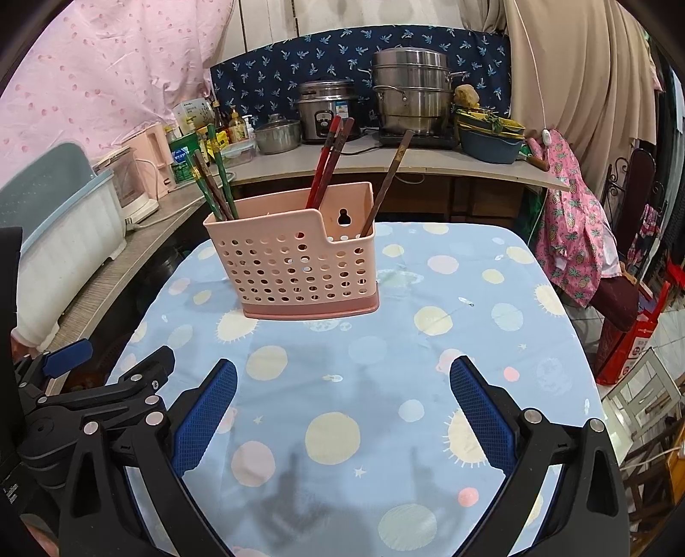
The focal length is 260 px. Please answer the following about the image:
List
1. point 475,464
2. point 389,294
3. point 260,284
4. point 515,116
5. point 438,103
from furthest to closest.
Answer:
point 515,116 > point 438,103 > point 389,294 > point 260,284 > point 475,464

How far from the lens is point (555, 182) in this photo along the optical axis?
586 millimetres

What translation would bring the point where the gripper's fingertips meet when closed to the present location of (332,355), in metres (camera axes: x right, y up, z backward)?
(-0.014, -0.038, -0.160)

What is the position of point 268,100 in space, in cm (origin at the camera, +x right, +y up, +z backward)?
(-37.1, 92.4, -102.9)

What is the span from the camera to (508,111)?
77.9 centimetres

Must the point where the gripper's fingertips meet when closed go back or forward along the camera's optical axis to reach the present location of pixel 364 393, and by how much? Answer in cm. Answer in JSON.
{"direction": "forward", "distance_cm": 12.2}

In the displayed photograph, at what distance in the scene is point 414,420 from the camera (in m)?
0.222

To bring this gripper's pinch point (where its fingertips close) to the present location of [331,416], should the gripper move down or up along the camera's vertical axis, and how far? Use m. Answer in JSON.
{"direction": "down", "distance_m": 0.087}

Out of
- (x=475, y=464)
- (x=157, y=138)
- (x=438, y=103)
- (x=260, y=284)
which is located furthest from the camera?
(x=438, y=103)

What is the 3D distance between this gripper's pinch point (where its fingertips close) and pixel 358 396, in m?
0.140

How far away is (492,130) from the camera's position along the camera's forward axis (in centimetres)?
57.9

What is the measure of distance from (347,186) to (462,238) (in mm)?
253

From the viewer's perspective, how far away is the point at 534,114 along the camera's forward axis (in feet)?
2.376

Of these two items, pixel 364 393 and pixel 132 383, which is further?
pixel 364 393

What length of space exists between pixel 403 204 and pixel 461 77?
710mm

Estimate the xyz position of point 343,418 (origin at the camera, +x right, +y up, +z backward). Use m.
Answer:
(-0.001, -0.125, -0.234)

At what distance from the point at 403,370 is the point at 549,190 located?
89.5 cm

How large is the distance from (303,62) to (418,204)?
860 millimetres

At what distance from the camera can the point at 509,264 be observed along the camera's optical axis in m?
0.365

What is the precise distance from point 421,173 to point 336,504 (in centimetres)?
80.5

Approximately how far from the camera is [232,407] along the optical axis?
249mm

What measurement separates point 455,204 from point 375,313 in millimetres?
675

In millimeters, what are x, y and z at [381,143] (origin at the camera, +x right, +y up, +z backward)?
(128, 494, -809)

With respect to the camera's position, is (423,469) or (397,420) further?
(397,420)

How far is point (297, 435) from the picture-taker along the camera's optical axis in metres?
0.224

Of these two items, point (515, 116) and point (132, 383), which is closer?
point (132, 383)

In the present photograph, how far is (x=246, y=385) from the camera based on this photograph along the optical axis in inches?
10.56
